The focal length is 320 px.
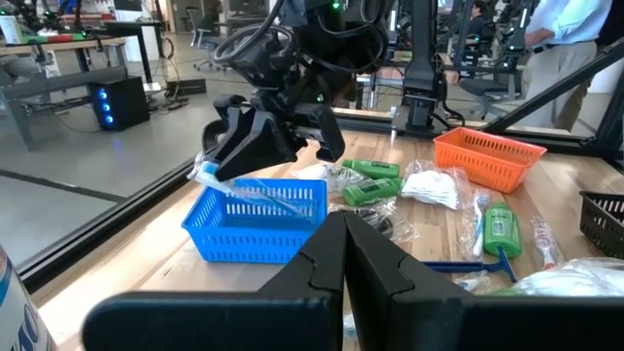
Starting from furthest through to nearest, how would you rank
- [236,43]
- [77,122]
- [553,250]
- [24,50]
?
[77,122] > [24,50] > [553,250] > [236,43]

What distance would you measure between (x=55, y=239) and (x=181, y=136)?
158.7 cm

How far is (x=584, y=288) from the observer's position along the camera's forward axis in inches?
10.41

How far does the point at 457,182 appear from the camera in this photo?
0.48 meters

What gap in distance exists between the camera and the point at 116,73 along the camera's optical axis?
3.25 m

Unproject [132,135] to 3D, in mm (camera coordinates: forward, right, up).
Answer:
(3080, -1784, 423)

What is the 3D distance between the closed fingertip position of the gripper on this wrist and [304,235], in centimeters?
22.7

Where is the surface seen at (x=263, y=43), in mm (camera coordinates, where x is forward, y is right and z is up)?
(297, -47, 127)

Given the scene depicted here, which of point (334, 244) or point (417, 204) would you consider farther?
point (417, 204)

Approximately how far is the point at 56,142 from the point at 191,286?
3.42 meters

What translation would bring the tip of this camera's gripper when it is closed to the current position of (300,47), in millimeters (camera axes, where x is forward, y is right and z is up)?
(216, -24, 154)

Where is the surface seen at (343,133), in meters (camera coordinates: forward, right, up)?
(0.762, 0.072, 0.108)

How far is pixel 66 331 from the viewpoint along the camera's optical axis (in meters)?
0.28

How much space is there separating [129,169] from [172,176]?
2235 millimetres

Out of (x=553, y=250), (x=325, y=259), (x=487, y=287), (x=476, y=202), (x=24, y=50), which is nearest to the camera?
(x=325, y=259)

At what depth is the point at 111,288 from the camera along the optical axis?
32.4cm

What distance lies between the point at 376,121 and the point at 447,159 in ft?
0.90

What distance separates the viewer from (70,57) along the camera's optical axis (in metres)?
3.29

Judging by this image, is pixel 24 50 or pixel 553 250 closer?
pixel 553 250

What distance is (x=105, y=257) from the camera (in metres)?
0.36

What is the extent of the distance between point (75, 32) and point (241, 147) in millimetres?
3820

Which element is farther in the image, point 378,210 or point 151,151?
point 151,151

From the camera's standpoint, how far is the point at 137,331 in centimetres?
3.6

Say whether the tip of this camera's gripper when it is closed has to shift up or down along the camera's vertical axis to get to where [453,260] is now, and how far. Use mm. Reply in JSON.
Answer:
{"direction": "down", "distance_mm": 77}

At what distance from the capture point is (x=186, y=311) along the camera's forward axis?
3.5cm

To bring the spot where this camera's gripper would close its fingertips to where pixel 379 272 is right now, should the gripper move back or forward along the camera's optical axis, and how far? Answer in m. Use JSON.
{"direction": "back", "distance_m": 0.044}

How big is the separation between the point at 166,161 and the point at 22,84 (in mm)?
1455
